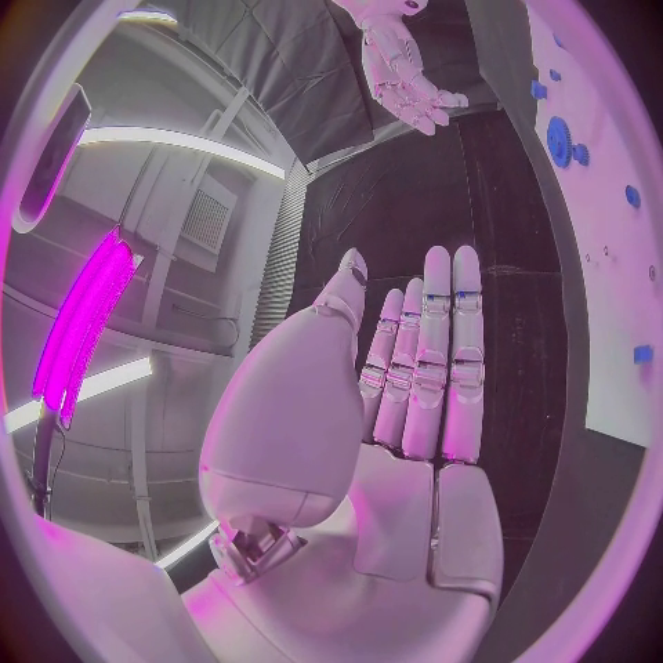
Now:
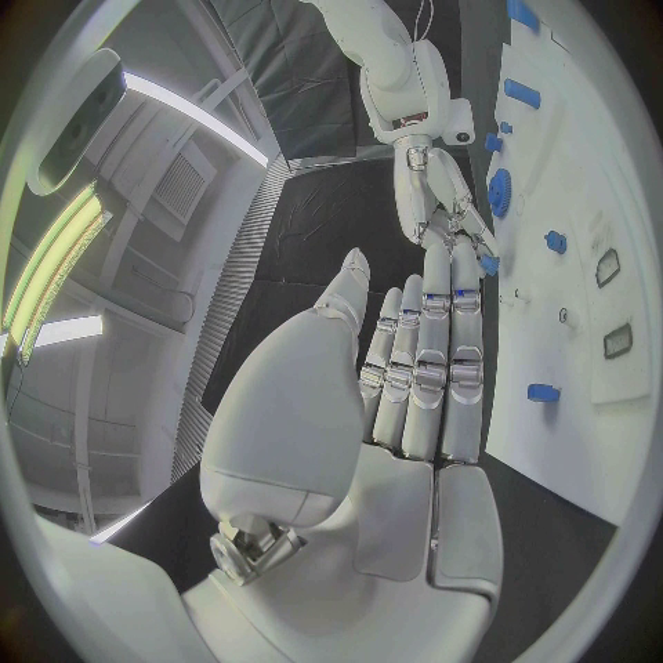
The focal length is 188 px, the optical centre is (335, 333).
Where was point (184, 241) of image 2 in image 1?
[219, 270]
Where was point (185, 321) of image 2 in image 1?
[232, 344]
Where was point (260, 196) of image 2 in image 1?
[284, 208]
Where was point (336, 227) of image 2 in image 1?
[370, 216]
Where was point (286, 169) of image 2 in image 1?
[305, 173]
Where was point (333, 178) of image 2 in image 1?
[356, 169]
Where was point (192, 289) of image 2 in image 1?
[234, 313]
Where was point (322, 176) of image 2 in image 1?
[344, 169]
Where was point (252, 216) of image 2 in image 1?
[280, 229]
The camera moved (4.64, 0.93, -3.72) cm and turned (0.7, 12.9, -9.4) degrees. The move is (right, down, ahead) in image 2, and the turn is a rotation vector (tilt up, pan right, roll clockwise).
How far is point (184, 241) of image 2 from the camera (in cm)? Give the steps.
Match in image 1: (219, 270)
Lens distortion: too large to triangulate
Depth by eye ≈ 161.0 cm
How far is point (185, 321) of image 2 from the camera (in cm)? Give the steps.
Match in image 1: (232, 344)
Lens distortion: too large to triangulate
Depth by eye ≈ 147.0 cm
